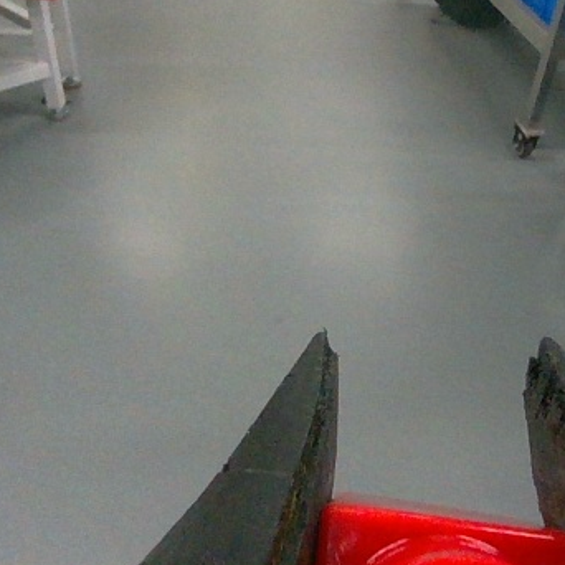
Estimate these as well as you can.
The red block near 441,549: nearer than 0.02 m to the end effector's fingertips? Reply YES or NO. NO
